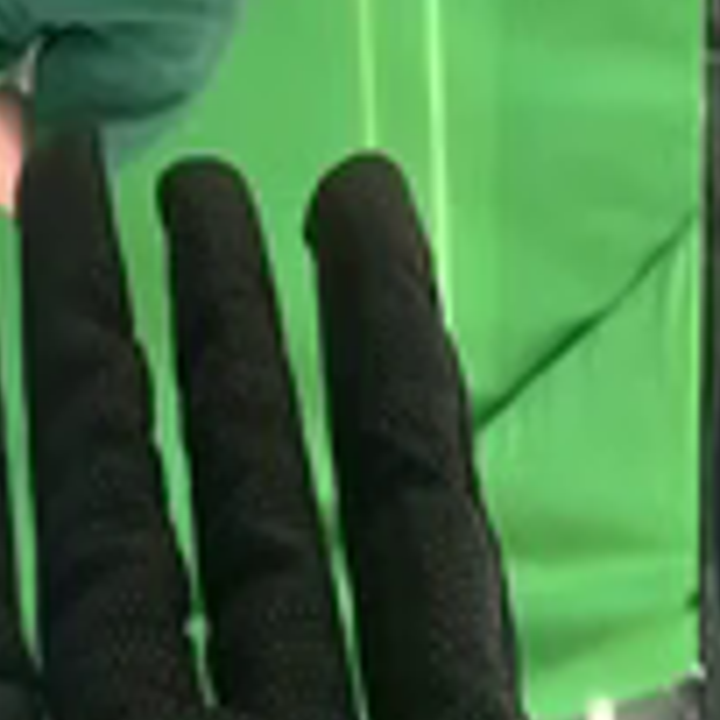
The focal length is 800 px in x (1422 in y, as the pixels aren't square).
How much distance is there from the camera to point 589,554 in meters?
1.598

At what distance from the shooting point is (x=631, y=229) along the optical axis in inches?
60.84

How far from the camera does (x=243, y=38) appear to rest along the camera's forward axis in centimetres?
138.2

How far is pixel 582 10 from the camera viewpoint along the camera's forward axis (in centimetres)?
146.1

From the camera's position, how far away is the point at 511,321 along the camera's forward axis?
1.514 meters

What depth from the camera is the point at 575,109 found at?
1485 millimetres

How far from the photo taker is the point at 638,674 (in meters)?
1.645

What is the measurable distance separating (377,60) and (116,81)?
660mm

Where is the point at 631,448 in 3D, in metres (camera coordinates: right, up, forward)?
(0.493, -0.093, 1.600)

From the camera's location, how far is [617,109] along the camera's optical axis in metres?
1.504

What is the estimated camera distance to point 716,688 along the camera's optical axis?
3156 mm

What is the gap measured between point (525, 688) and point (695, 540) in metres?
0.360

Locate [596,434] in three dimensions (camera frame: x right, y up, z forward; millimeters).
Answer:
(424, -77, 1574)

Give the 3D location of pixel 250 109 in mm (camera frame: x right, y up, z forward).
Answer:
(-195, 248, 1392)
